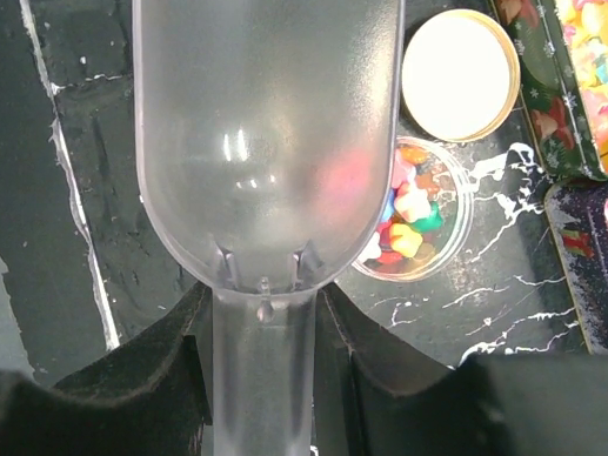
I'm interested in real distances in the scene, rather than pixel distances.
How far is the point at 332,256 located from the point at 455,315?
0.282 metres

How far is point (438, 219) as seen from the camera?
12.76 inches

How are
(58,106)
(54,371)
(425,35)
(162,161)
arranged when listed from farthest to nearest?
1. (425,35)
2. (54,371)
3. (58,106)
4. (162,161)

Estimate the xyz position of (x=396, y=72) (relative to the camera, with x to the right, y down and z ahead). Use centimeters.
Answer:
(2.1, -3.6, 11.9)

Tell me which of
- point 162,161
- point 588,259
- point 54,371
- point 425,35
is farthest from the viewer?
point 588,259

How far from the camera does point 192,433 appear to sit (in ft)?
0.274

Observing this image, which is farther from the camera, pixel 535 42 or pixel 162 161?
pixel 535 42

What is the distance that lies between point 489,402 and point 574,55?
15.14 inches

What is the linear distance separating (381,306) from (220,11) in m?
0.281

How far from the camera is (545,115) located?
0.348 m

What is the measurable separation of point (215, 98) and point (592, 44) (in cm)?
34.0

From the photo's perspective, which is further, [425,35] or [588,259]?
[588,259]

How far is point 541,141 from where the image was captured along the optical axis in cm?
36.4

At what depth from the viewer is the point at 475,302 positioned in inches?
15.01

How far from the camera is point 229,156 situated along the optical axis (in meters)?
0.117

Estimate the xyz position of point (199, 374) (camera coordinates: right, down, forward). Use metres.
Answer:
(-0.019, 0.026, 0.090)

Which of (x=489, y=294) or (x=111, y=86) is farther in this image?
(x=489, y=294)

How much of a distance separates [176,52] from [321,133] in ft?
0.123

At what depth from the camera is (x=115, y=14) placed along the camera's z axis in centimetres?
29.7

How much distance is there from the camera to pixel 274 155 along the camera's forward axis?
11.8cm

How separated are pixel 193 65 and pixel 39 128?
0.223 meters

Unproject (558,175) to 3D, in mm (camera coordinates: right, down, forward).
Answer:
(183, -38, 379)

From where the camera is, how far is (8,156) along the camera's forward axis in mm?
290
